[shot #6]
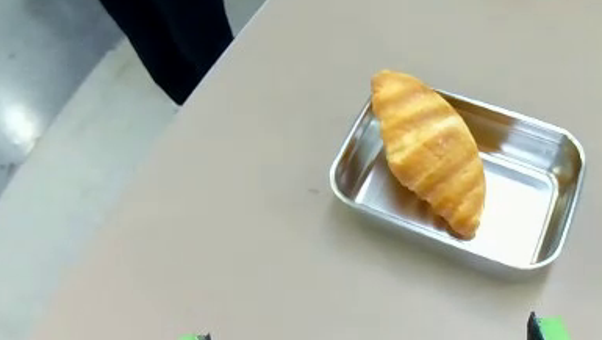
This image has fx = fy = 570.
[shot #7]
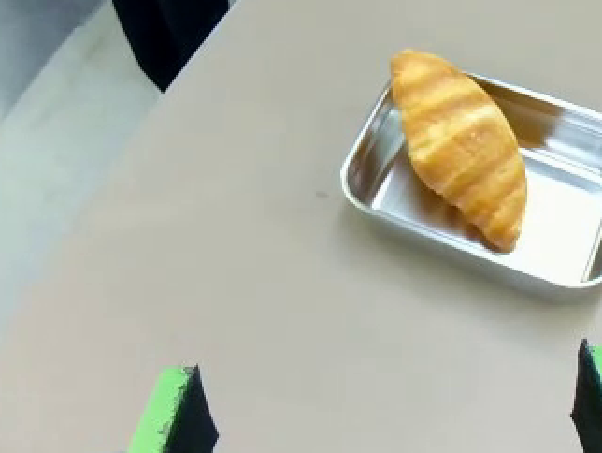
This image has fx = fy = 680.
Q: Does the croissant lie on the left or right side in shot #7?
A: right
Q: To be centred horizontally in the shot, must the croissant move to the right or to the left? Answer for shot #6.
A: left
